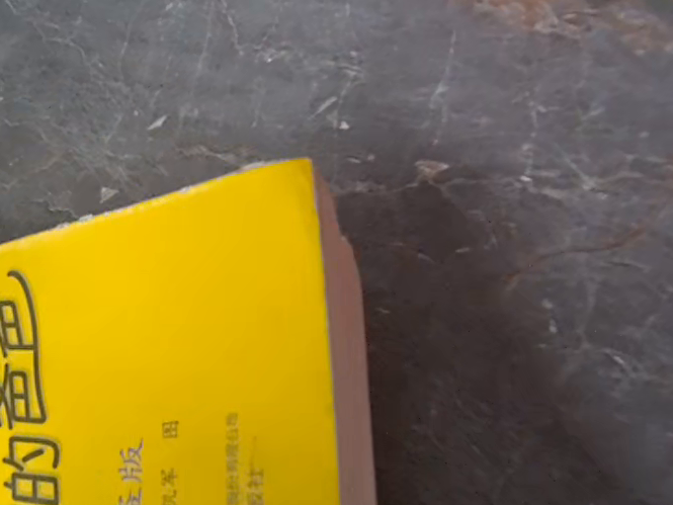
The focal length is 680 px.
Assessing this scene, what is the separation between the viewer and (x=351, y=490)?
0.370ft

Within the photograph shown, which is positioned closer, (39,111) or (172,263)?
(172,263)

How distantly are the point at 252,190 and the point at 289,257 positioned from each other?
1.4 cm

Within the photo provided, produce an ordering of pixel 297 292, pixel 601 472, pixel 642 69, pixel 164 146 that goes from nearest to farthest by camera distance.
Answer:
pixel 297 292 → pixel 601 472 → pixel 642 69 → pixel 164 146

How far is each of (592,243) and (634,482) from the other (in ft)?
0.148

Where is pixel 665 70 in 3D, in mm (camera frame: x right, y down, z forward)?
(62, -33, 173)

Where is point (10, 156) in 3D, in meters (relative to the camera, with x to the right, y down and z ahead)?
(-0.108, -0.032, 0.212)

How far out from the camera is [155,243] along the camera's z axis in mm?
129

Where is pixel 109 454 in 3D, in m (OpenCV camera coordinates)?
(-0.042, 0.035, 0.121)

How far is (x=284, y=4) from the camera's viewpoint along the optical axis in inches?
7.93

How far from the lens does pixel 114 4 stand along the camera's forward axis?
218 mm

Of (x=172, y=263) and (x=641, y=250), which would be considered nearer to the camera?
(x=172, y=263)

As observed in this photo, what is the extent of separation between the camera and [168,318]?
12.4 centimetres

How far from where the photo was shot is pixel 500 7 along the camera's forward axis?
0.186 m

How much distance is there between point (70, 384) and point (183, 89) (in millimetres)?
102

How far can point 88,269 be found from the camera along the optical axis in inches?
5.19

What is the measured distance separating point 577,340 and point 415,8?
85 mm

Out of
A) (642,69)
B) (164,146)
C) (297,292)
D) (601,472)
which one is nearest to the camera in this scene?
(297,292)

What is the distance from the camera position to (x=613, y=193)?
0.168 meters

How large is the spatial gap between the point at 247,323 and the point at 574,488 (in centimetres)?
7.6

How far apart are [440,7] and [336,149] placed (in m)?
0.039

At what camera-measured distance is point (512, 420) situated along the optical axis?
158 mm

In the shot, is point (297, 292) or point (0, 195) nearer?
point (297, 292)
